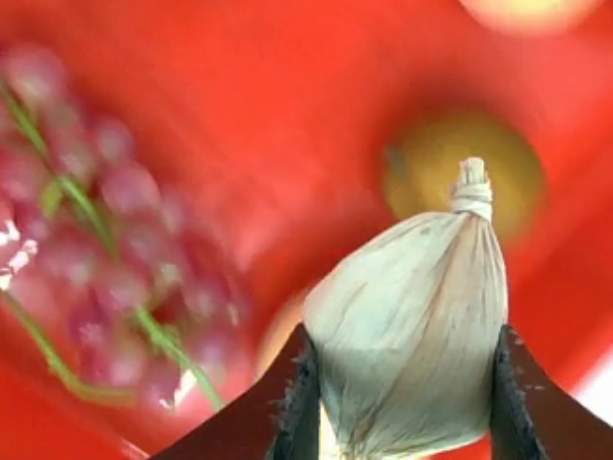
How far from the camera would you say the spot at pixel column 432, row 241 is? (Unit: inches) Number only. 5.3
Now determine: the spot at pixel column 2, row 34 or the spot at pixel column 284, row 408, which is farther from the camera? spot at pixel column 2, row 34
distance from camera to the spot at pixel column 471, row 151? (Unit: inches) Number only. 11.4
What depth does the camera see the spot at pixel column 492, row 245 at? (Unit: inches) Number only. 5.4
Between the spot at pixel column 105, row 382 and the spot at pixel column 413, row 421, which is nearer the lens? spot at pixel column 413, row 421
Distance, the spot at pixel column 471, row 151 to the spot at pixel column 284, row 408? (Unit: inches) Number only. 8.1
